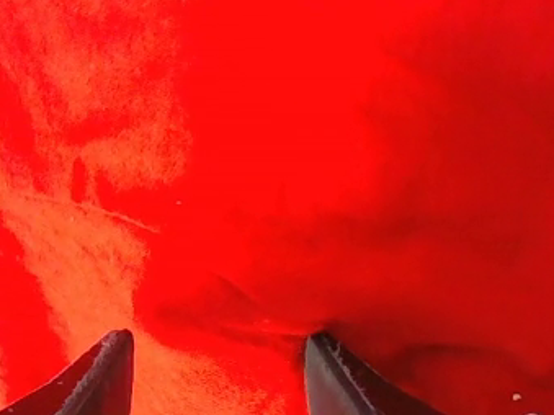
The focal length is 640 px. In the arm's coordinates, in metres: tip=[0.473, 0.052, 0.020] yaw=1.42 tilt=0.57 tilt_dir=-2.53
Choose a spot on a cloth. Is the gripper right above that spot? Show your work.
Cloth: pixel (224, 111)
Going straight down, the gripper lands at: (224, 336)
Gap right in the picture ≈ 0.001 m
Gap up in the picture ≈ 0.054 m
Picture right, in the arm's axes = (cos(yaw), sin(yaw)) = (cos(1.42), sin(1.42)) = (0.150, 0.989)
Picture up, in the arm's axes = (-sin(yaw), cos(yaw)) = (-0.989, 0.150)
Move = gap right · picture right + gap up · picture up = 0.001 · (0.150, 0.989) + 0.054 · (-0.989, 0.150) = (-0.053, 0.009) m
New position = tip + move = (0.473, 0.052) + (-0.053, 0.009) = (0.420, 0.061) m
Distance to move = √((-0.053)² + 0.009²) = 0.054 m
Lined up (within 0.02 m)? 0.054 ≥ 0.02, so no
